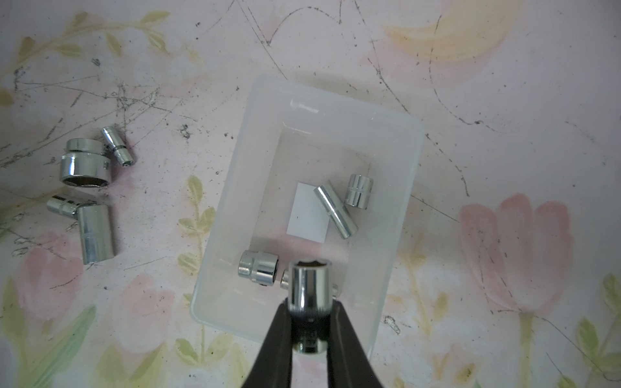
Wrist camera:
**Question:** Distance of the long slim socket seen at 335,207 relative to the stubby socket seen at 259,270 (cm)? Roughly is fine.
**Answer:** 8 cm

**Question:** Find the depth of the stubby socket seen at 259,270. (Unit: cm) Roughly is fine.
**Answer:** 17 cm

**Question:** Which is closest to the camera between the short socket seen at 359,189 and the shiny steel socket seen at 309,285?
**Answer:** the shiny steel socket

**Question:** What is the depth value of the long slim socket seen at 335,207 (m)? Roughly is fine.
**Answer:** 0.18 m

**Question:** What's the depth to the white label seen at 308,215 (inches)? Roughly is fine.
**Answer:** 8 in

